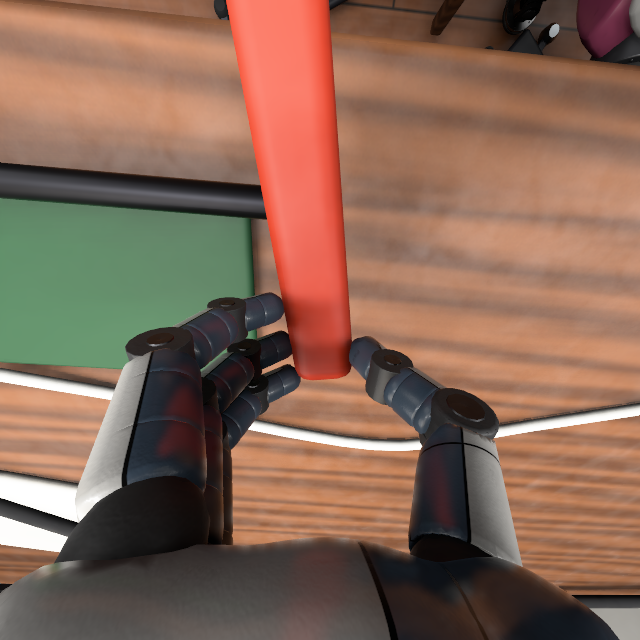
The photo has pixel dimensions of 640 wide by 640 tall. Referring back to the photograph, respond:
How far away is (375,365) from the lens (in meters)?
0.106

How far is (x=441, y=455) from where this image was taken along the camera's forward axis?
6.9cm

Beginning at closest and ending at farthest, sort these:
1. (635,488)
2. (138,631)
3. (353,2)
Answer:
1. (138,631)
2. (635,488)
3. (353,2)

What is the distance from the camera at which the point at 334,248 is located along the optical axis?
0.103 m

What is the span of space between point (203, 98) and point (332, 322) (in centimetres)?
22.5

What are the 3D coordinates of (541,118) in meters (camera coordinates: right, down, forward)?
(0.189, -0.172, 0.198)

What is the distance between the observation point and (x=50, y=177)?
175 mm

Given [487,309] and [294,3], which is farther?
[487,309]

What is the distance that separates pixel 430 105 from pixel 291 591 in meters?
0.285

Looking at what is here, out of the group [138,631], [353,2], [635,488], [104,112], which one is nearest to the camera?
[138,631]

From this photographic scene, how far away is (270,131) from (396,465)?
19.25 inches

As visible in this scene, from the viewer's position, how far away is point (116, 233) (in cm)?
22.5

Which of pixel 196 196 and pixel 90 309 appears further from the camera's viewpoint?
pixel 90 309

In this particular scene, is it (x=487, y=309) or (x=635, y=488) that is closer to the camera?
(x=487, y=309)

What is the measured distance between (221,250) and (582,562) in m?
1.097

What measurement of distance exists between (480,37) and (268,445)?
50.26 inches

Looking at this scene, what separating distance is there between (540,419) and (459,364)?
17.8 cm

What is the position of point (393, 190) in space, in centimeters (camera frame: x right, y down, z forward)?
(7.0, -12.4, 22.2)

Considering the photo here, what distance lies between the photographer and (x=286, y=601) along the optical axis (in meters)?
0.023

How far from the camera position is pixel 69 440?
1.253 feet

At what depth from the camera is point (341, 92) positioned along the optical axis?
19.1 centimetres

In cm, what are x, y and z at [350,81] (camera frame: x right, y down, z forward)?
(2.5, -19.3, 18.8)

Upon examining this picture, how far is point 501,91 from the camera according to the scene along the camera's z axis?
0.191m
